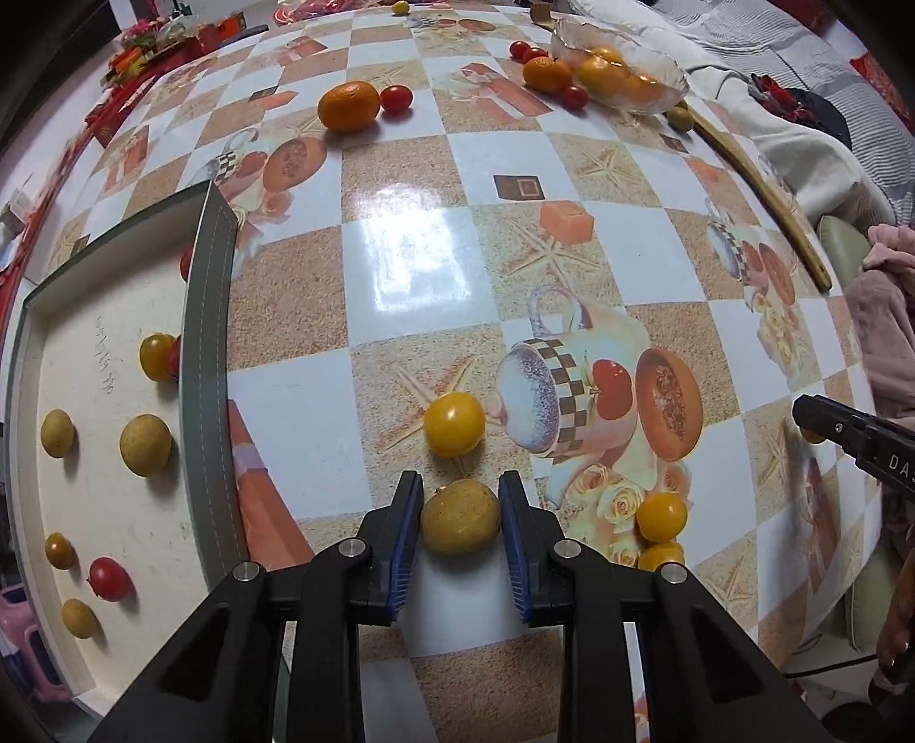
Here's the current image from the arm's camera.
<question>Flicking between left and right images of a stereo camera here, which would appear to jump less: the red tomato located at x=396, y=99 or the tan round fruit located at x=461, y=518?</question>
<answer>the red tomato</answer>
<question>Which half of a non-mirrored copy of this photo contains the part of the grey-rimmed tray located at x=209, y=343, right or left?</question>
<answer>left</answer>
